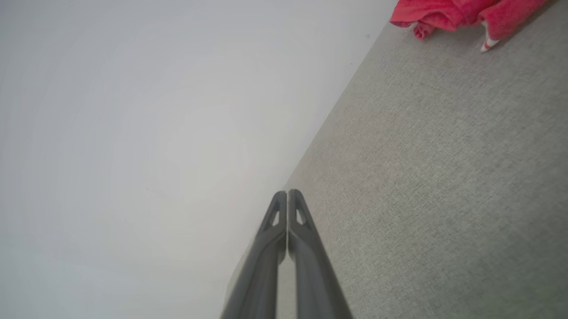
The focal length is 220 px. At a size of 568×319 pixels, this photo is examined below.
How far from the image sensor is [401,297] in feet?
0.519

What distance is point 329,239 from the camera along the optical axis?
0.253 meters

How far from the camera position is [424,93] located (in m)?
0.199

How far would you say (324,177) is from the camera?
318mm

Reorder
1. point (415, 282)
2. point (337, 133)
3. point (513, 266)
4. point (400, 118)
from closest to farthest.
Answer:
1. point (513, 266)
2. point (415, 282)
3. point (400, 118)
4. point (337, 133)

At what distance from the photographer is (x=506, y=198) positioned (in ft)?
0.392

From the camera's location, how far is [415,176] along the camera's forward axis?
0.586 feet

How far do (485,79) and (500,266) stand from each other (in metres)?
0.124

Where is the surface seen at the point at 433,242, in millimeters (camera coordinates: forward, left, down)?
(149, -105, 59)

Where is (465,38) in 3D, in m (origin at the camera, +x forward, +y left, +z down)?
(0.177, -0.154, -0.101)

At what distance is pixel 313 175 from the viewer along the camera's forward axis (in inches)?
14.08

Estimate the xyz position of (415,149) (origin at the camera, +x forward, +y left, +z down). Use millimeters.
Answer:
(186, -114, -8)

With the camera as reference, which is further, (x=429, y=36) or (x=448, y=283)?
(x=429, y=36)

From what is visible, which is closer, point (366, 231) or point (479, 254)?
point (479, 254)

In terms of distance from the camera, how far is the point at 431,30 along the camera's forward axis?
21.1cm

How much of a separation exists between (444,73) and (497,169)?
99mm

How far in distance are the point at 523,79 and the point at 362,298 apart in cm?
19.9

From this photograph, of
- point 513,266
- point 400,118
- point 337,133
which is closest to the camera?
point 513,266

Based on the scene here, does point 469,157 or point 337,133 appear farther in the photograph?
point 337,133

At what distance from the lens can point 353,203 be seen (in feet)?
0.773

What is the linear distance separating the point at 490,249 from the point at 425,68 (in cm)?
16.7

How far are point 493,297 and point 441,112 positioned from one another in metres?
0.130

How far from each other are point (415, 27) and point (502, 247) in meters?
0.227
